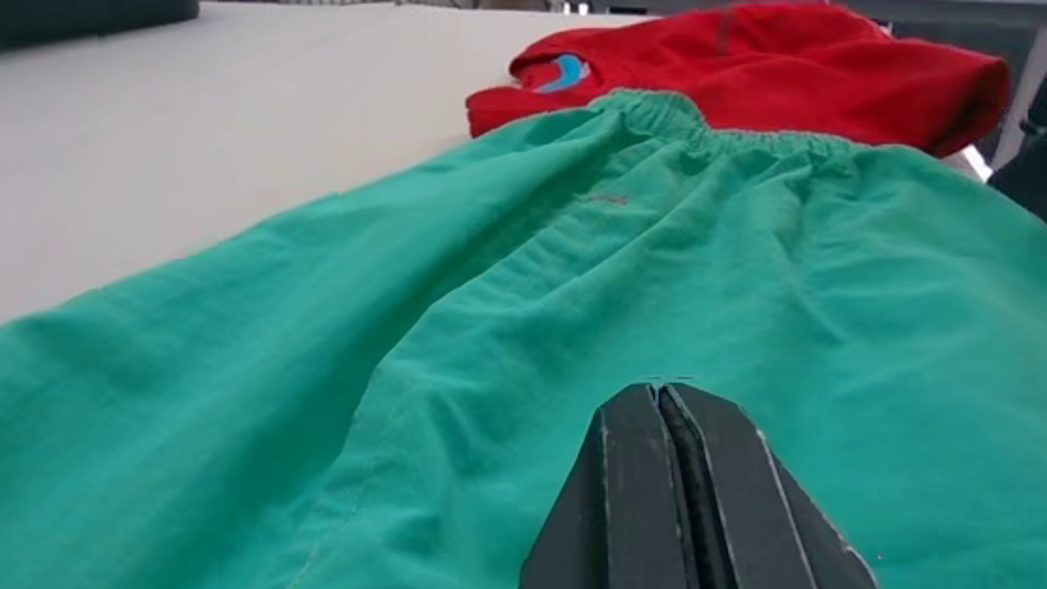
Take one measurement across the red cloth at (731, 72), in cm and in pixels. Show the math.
Physical span ≈ 24.6 cm
Edges: (512, 63), (1005, 85)
Span in pixels = √((1005 - 512)² + (85 - 63)²) = 493 px
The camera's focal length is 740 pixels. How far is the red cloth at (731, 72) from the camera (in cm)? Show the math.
Distance from the camera = focal length · physical span / span in pixels = 740 · 24.6 / 493 = 36.9 cm
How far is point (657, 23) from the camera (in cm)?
44.0
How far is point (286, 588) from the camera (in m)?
0.105
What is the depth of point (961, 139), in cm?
32.6
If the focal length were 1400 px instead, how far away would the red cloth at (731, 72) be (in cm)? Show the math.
Distance from the camera = focal length · physical span / span in pixels = 1400 · 24.6 / 493 = 69.9 cm
